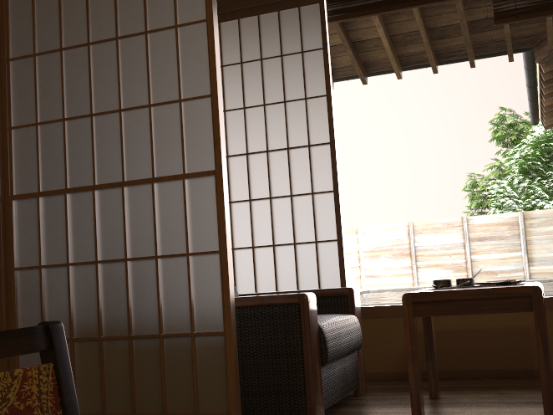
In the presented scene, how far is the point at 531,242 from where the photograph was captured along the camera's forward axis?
9691 millimetres

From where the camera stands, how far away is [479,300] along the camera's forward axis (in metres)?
2.93

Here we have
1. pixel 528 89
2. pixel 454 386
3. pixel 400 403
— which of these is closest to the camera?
pixel 400 403

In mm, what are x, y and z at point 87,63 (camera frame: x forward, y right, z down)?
(6719, -1722, -1312)

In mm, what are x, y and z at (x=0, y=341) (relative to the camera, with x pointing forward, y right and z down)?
(1101, -410, 199)

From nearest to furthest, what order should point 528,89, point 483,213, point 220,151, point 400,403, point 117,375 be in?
1. point 220,151
2. point 400,403
3. point 117,375
4. point 528,89
5. point 483,213

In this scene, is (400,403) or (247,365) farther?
(400,403)

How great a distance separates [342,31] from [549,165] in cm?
1018

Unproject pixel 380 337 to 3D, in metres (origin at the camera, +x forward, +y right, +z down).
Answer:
(4.17, 0.58, 0.73)

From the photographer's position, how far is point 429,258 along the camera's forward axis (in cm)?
1012

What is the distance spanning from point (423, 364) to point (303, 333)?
1384 mm

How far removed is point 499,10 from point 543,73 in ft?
8.00

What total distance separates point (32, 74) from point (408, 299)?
5.06 m

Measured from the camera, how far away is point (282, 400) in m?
2.95

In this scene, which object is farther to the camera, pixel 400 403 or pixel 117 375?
pixel 117 375

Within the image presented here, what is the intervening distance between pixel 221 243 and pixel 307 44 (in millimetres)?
6955

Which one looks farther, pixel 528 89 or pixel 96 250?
pixel 528 89

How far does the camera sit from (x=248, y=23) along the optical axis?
9.78 meters

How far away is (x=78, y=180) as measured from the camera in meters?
6.49

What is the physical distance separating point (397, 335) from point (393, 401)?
2.48 feet

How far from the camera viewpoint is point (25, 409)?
110cm

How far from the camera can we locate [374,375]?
416 centimetres

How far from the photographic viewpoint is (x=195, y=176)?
9.13 feet
